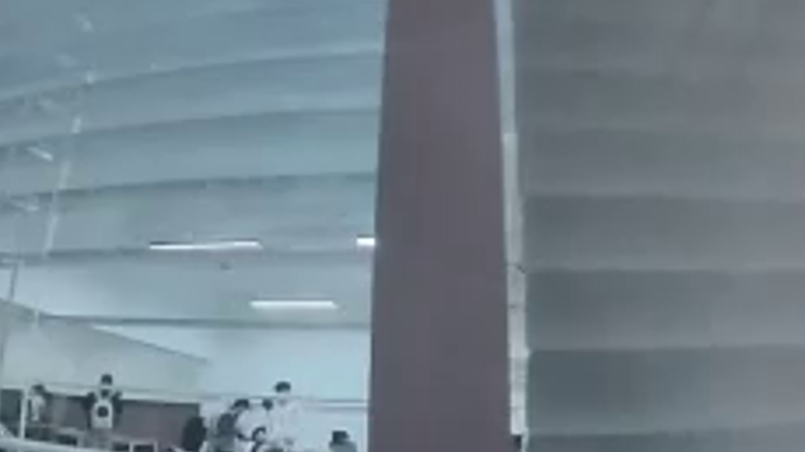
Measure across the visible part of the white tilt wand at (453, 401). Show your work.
True size ≈ 2.8 cm
Edge pixels: (369, 401), (509, 401)
Size in the image = 509 - 369 = 140 px
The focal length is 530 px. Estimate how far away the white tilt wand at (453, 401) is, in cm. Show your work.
Distance = focal length × true size / size in the image = 530 × 2.8 / 140 = 10.6 cm
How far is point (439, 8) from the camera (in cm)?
11.7
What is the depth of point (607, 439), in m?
0.139
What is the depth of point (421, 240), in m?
0.109
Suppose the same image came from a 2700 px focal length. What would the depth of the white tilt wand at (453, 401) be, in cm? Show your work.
Distance = focal length × true size / size in the image = 2700 × 2.8 / 140 = 54.0 cm
